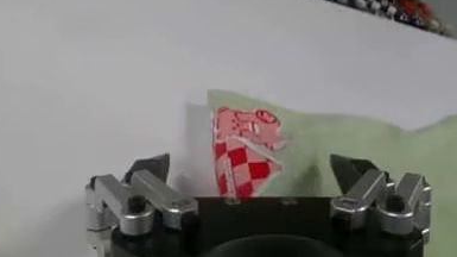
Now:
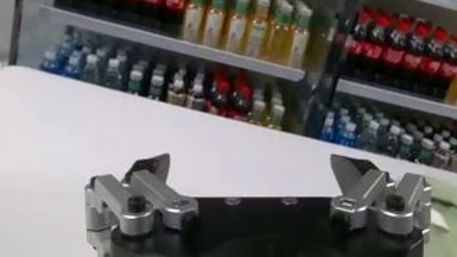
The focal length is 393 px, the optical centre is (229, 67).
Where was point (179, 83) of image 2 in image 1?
out of view
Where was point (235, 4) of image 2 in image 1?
out of view
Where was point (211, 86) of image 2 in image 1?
out of view
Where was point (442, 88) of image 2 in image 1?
out of view
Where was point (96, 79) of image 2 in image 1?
out of view
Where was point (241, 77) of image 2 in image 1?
out of view
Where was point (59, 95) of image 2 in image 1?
out of view
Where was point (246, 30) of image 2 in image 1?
out of view
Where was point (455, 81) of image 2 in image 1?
out of view
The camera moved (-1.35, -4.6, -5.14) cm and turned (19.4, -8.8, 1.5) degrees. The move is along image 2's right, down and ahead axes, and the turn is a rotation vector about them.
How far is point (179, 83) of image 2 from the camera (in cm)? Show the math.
In image 1: out of view, so can't triangulate
Estimated depth ≈ 134.0 cm
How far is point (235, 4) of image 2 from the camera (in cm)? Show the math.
In image 1: out of view, so can't triangulate
Estimated depth ≈ 131.5 cm
